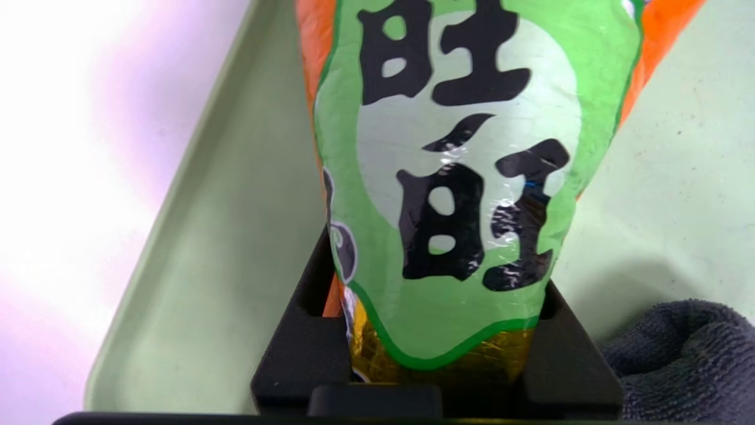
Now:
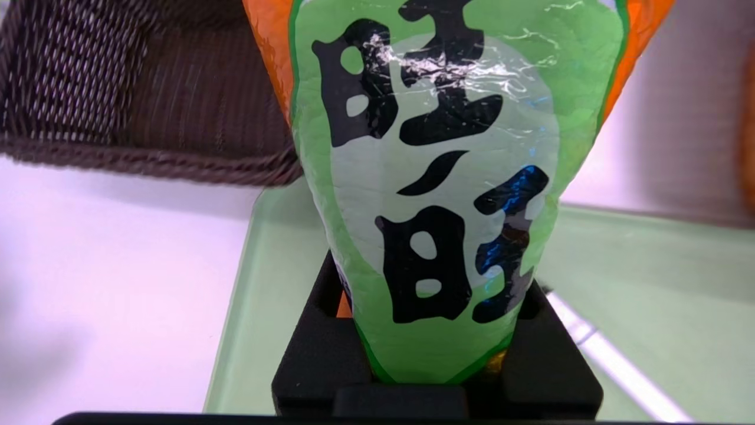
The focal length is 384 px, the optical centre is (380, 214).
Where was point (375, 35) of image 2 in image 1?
moved
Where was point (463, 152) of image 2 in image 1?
moved
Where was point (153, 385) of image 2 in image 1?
[14, 199]
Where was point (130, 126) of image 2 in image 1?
out of view
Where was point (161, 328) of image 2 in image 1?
[40, 83]
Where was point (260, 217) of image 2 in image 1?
out of view
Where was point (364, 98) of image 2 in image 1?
moved
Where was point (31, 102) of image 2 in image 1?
out of view
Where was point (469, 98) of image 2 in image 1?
moved
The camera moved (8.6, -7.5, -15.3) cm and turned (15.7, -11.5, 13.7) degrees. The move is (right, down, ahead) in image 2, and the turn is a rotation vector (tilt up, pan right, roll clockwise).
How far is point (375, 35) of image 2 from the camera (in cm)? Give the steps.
Match in image 1: it moved, so can't triangulate
Estimated depth ≈ 5.1 cm
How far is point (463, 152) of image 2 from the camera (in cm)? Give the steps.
Match in image 1: it moved, so can't triangulate
Estimated depth ≈ 5.4 cm
